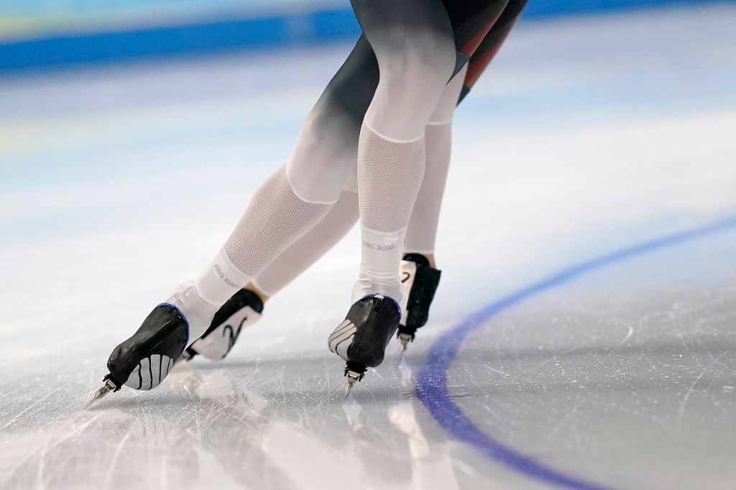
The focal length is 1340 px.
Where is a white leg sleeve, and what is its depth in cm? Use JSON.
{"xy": [385, 207], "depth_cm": 230.0}
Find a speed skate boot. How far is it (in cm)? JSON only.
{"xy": [147, 353], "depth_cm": 237.7}
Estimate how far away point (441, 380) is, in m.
2.42
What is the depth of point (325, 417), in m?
2.26
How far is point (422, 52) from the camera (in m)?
2.23
